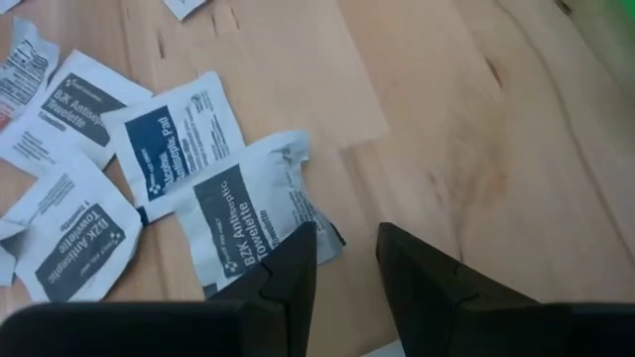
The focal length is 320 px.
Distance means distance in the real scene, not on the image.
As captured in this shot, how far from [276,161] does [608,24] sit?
4.44 inches

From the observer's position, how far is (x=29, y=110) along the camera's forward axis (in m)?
0.12

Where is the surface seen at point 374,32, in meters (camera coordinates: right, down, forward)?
(0.019, -0.050, 0.110)

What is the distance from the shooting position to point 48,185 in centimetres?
11.5

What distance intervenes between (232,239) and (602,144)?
4.46 inches

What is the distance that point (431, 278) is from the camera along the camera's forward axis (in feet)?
0.22

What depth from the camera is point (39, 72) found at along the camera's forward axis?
0.13 metres

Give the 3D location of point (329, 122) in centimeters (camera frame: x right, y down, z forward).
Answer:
(0.4, -1.9, 10.7)

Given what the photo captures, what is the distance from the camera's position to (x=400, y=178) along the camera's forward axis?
10.0 centimetres

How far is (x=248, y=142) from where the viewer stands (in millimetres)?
109

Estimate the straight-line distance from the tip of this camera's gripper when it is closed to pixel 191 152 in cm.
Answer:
6.0

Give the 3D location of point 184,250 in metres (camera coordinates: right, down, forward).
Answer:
(-0.043, 0.023, 0.104)

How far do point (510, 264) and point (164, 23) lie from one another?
5.73 inches

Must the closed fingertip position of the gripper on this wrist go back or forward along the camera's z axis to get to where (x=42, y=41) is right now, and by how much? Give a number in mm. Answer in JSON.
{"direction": "forward", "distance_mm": 20}

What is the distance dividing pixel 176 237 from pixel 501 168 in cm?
10.4

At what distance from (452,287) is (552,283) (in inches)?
1.77

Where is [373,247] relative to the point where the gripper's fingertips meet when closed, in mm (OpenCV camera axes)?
(6, 2, -13)

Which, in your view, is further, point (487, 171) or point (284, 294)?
point (487, 171)

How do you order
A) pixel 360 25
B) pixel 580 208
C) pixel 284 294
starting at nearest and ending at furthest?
pixel 284 294 → pixel 580 208 → pixel 360 25

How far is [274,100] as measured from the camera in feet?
0.36

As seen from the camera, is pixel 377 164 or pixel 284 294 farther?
pixel 377 164

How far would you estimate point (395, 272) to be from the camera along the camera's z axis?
0.287 feet

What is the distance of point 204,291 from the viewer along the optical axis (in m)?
0.10

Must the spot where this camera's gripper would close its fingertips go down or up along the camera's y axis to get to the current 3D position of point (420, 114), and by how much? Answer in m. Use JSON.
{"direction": "up", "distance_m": 0.039}

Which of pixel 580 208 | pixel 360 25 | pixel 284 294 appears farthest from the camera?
pixel 360 25

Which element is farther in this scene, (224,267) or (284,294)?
(224,267)
